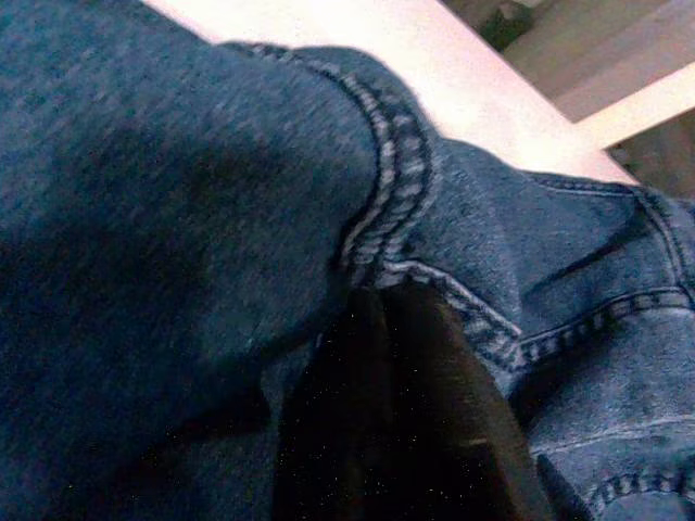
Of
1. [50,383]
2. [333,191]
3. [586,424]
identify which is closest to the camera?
[50,383]

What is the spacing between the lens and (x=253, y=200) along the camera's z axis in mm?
69

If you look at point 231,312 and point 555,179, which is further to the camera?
point 555,179

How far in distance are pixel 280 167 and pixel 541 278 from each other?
0.09 m

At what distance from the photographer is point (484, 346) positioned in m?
0.10

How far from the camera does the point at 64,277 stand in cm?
5.7

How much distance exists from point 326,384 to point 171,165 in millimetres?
38

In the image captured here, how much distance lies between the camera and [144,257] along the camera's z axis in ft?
0.20

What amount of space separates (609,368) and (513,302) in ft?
0.12

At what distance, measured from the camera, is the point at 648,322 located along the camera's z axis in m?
0.12

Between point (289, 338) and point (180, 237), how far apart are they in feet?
0.08

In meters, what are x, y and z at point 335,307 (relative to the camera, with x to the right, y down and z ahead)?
(-0.002, 0.010, 0.082)

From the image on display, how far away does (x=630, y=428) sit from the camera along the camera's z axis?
0.360 feet

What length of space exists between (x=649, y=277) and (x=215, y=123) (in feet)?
0.41

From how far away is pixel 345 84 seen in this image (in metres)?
0.08

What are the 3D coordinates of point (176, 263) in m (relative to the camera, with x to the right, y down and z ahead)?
(-0.024, 0.001, 0.062)

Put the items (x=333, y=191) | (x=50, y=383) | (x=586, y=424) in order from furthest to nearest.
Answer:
(x=586, y=424) > (x=333, y=191) > (x=50, y=383)

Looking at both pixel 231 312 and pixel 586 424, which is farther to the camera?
pixel 586 424

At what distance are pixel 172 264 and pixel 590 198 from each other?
13.5 cm

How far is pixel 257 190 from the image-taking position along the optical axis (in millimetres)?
69

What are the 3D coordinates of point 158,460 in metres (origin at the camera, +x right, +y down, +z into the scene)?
(-0.029, 0.032, 0.068)

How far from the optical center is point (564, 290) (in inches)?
5.02
